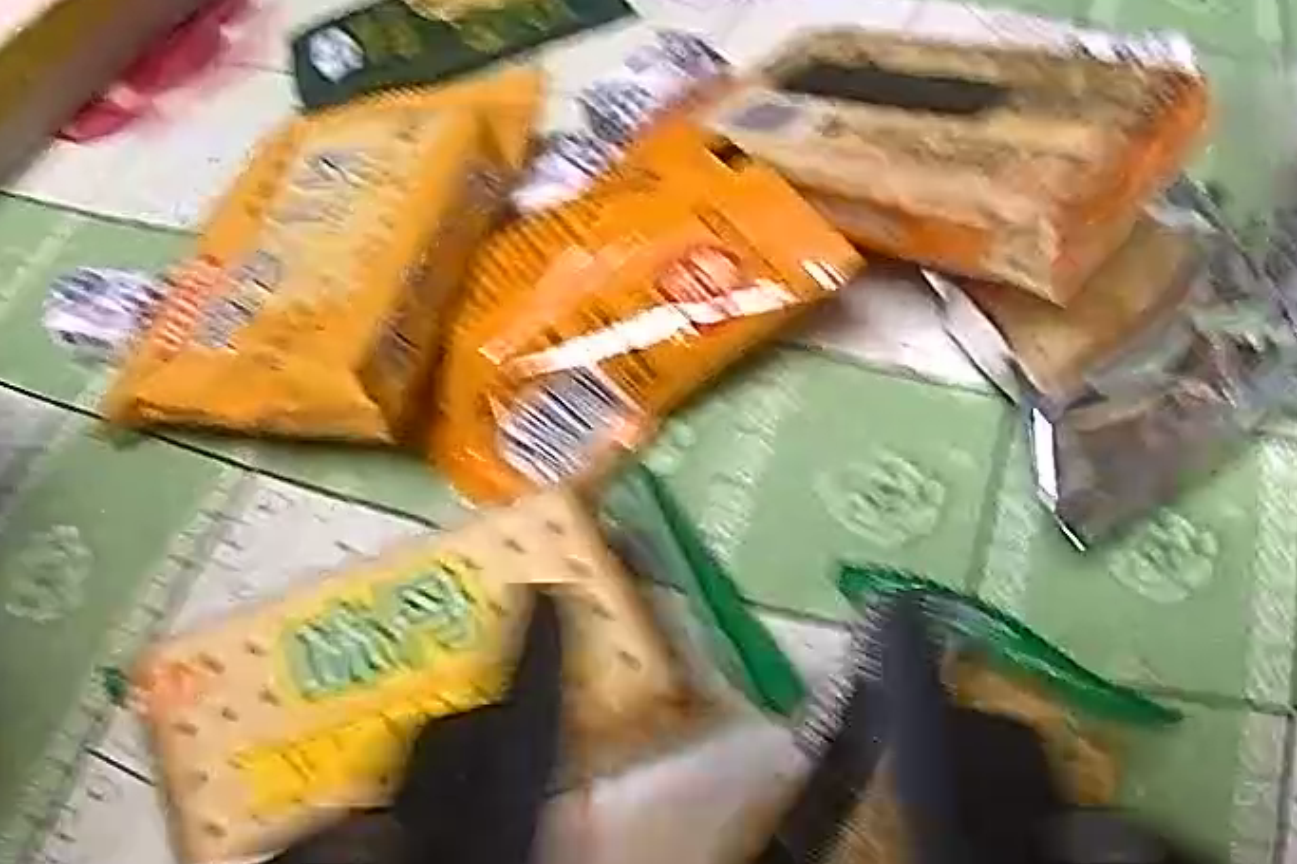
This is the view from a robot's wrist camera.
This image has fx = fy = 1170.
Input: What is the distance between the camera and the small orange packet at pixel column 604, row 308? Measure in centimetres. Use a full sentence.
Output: From the lens, the small orange packet at pixel column 604, row 308 is about 22.2 centimetres away.
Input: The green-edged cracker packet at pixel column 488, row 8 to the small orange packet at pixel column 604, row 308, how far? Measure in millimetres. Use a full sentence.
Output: Between the green-edged cracker packet at pixel column 488, row 8 and the small orange packet at pixel column 604, row 308, the distance is 137 millimetres.
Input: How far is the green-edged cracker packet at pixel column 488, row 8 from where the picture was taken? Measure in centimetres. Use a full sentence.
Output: The green-edged cracker packet at pixel column 488, row 8 sits 32.0 centimetres from the camera.
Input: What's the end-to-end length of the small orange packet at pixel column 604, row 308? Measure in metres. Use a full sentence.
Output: At full length, the small orange packet at pixel column 604, row 308 measures close to 0.087 metres.
